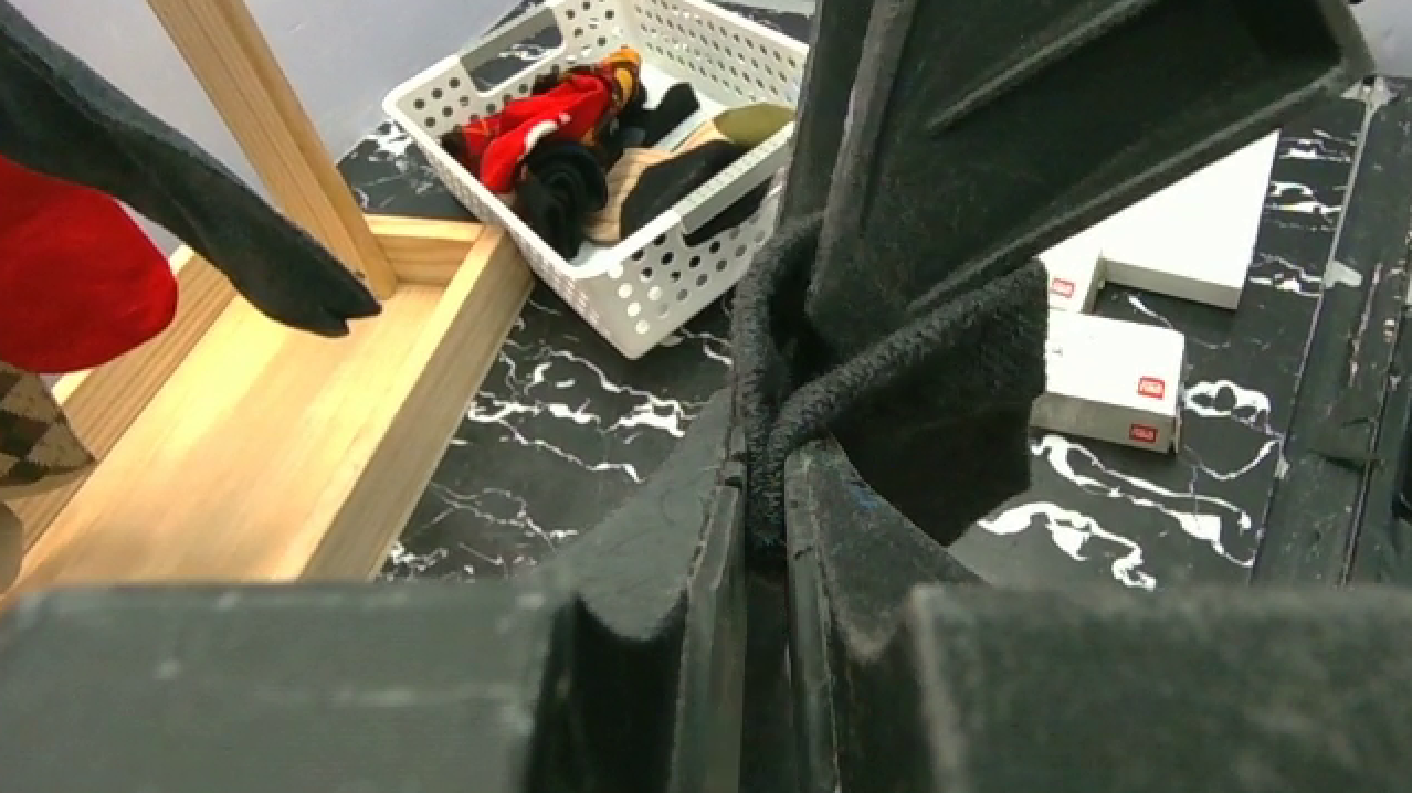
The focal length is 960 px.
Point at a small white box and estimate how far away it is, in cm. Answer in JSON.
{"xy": [1112, 358], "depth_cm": 48.2}
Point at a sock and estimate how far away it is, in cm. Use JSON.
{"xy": [27, 248], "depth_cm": 39.5}
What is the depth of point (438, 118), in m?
0.696
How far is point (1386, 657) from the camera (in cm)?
3.2
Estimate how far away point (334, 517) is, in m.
0.472
